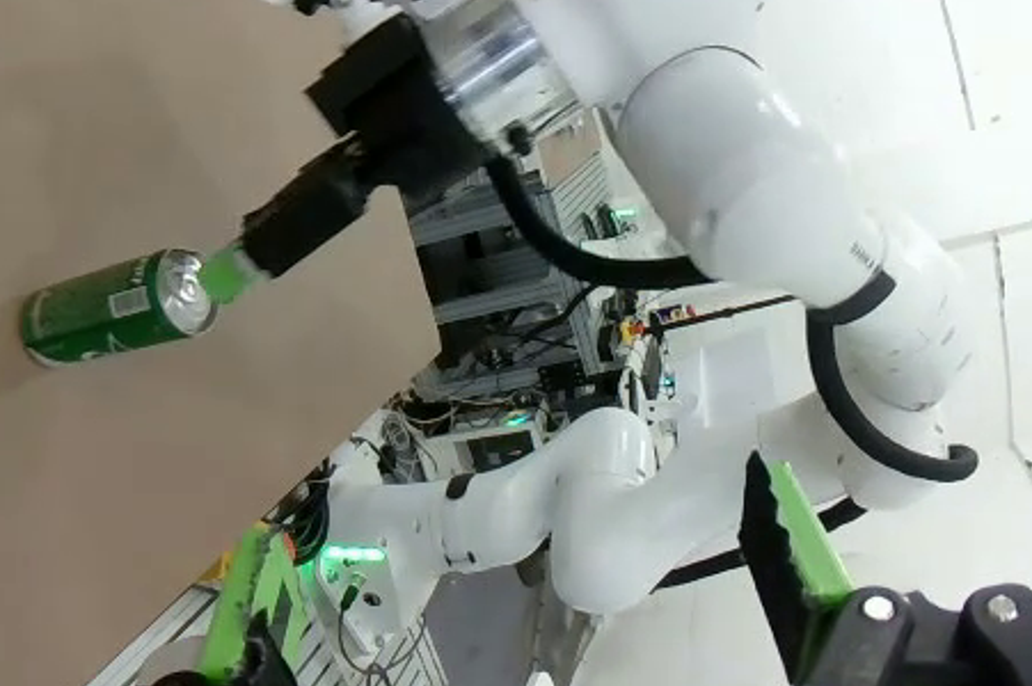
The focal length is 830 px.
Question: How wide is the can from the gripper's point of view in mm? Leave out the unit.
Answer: 50

